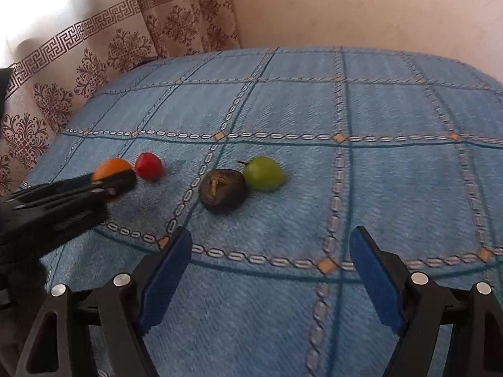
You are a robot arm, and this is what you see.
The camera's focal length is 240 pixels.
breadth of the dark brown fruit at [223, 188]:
3.8 centimeters.
